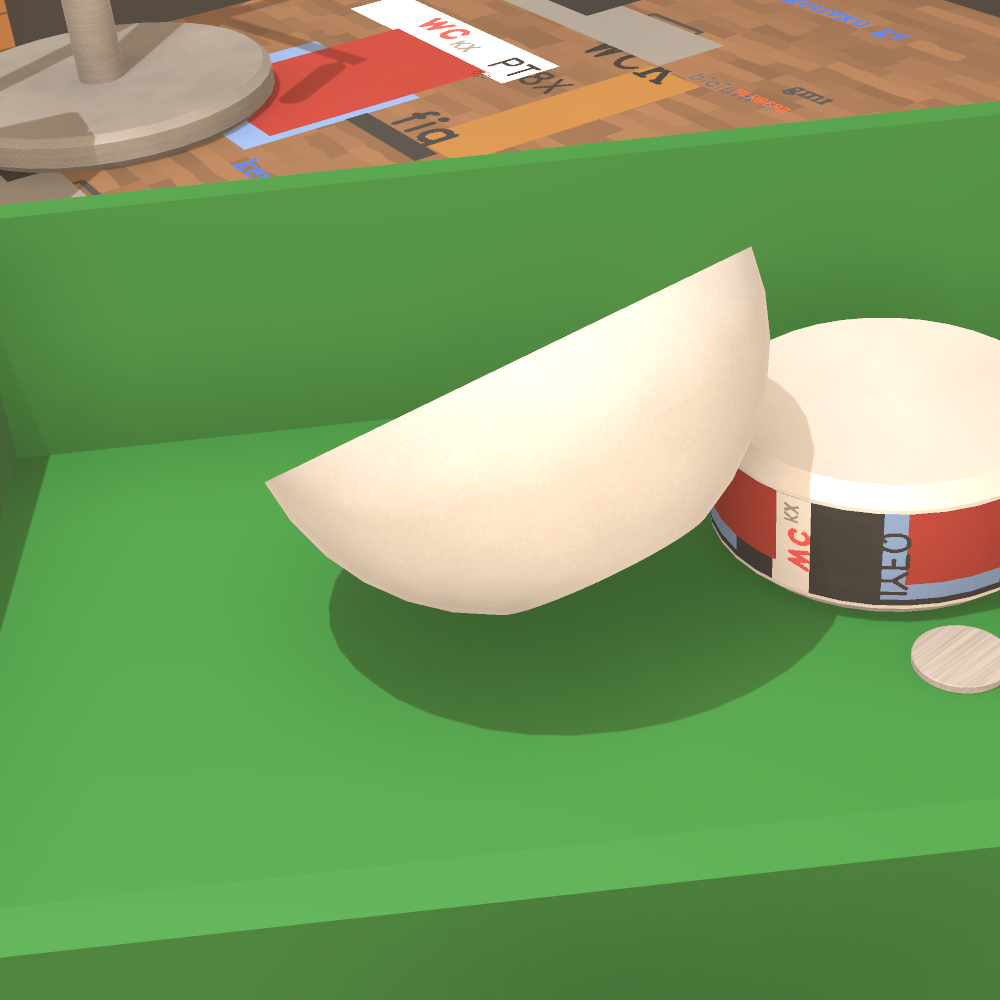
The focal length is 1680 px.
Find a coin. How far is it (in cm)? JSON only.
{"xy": [958, 659], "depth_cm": 36.8}
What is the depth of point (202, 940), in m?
0.228
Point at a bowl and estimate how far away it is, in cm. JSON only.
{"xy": [552, 456], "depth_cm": 32.0}
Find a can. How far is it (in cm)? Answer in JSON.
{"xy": [873, 467], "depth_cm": 37.4}
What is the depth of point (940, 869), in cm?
23.1
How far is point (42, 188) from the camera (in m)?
0.645
